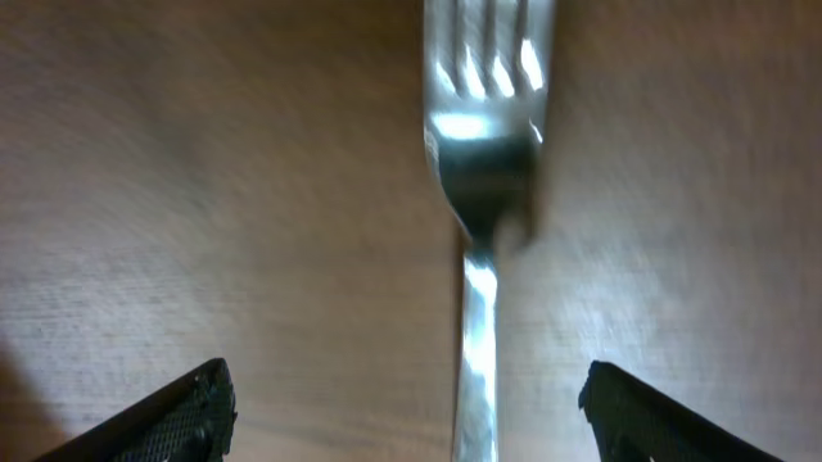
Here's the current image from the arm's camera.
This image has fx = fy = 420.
[request] How does the arm need to move the fingertips, in the gripper frame, to reach the metal handle?
1) 1 inch left, 2 inches up, 1 inch forward 2) 1 inch right, 2 inches down, 1 inch forward 3) 1 inch left, 2 inches down, 1 inch forward 4) 1 inch right, 2 inches up, 1 inch forward
[reply] 2
[request] can u tell if the fork is left or right of gripper
1) right 2) left
[reply] 1
[request] For the hand to aim right at the fork, up or down according to its camera?
1) down 2) up
[reply] 2
